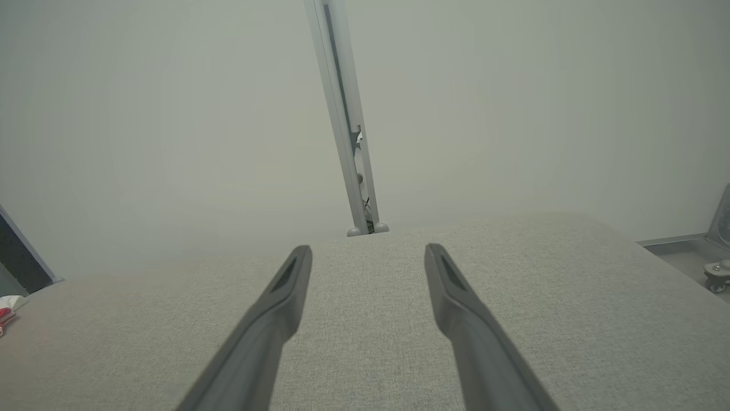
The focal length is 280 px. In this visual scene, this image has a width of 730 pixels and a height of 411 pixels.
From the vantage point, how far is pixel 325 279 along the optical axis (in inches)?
14.56

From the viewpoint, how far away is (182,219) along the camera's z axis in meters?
0.759

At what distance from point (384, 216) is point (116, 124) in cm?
69.5

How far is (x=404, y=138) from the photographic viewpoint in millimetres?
676

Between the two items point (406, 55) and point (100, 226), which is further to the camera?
point (100, 226)

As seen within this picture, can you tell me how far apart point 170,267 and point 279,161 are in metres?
0.338

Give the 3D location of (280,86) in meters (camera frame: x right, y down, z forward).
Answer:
(-0.192, -0.317, 0.630)

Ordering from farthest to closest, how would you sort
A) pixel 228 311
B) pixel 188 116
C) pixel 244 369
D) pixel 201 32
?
pixel 188 116 > pixel 201 32 > pixel 228 311 > pixel 244 369

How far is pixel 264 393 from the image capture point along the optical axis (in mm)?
68

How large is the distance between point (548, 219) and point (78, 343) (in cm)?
67.7

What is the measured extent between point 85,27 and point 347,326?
0.837 meters

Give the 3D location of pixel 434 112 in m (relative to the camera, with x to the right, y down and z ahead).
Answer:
(0.159, -0.264, 0.644)

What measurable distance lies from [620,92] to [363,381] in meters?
0.786

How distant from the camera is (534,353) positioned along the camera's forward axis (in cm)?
23.5

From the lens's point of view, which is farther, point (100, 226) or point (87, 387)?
point (100, 226)

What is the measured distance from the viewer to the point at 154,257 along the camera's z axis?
0.806 m

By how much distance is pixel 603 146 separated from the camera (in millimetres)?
641

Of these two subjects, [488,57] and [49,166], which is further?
[49,166]

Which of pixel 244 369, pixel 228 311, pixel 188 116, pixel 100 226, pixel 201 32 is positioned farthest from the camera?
pixel 100 226

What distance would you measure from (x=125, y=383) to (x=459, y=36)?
2.516 ft

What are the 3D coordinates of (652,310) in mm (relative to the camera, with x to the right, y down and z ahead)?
(274, 80, 256)

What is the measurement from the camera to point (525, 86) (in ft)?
1.981

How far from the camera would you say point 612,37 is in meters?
0.548
